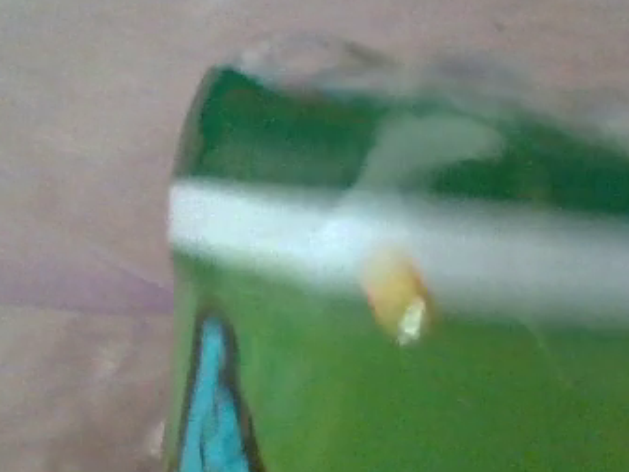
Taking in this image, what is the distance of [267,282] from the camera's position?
63mm

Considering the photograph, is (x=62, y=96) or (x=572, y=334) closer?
(x=572, y=334)

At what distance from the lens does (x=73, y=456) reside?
0.569 feet

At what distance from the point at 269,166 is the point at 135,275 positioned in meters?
0.11

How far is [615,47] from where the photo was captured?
13.3 cm

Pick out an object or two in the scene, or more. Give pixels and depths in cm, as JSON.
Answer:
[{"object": "green bottle", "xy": [469, 463], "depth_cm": 5.8}]

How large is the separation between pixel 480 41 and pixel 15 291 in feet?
0.34

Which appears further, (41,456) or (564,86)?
(41,456)

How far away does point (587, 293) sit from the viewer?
0.06 metres

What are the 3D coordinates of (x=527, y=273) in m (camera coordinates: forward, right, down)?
(0.058, 0.017, 0.003)

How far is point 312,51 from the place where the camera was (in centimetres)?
14.7

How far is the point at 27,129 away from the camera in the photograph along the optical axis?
0.464 ft

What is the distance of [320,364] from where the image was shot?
0.06 metres

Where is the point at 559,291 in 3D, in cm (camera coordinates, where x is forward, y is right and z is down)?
(5.8, 2.0, 0.5)

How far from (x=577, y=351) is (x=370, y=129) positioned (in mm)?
25

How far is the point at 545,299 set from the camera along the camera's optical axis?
5.8 cm

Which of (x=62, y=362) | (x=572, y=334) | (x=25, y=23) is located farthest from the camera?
(x=62, y=362)
